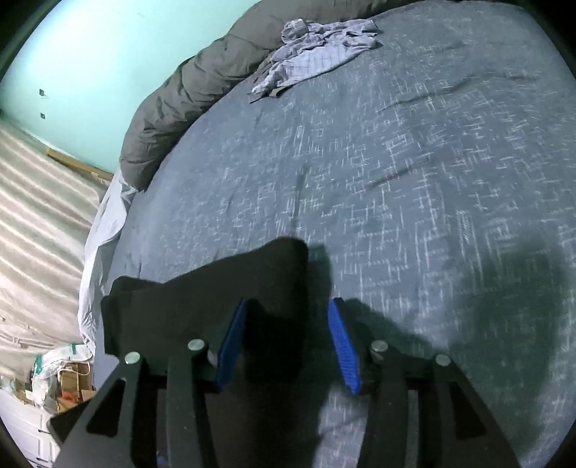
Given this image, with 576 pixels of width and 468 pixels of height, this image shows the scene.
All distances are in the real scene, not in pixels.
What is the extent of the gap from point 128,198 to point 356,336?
4.119 feet

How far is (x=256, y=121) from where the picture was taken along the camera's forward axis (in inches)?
12.50

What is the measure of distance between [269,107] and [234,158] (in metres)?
0.110

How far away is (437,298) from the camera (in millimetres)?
97

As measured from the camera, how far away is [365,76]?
0.632ft

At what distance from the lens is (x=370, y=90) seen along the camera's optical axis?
18.0 cm

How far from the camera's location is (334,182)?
0.561 ft

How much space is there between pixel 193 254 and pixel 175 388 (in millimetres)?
250

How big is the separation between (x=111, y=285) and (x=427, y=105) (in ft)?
3.495

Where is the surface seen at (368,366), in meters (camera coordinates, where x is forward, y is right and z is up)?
(0.069, 0.029, -0.043)

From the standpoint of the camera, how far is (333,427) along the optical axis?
10.3cm

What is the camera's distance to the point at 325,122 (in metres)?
0.206

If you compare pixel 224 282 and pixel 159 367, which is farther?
pixel 224 282

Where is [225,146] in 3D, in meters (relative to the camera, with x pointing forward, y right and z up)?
(0.351, -0.110, 0.180)

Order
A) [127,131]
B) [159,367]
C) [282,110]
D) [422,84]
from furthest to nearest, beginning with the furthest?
[127,131]
[282,110]
[422,84]
[159,367]

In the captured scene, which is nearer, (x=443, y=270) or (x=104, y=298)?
(x=443, y=270)

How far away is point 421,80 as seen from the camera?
0.462 feet

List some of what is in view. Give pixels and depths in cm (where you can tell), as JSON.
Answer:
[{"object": "rolled grey duvet", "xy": [201, 90], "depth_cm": 47.7}, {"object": "blue patterned bed sheet", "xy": [414, 180], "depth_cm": 12.6}, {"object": "black garment", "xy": [252, 273], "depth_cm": 14.8}, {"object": "crumpled grey checked garment", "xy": [316, 50]}]
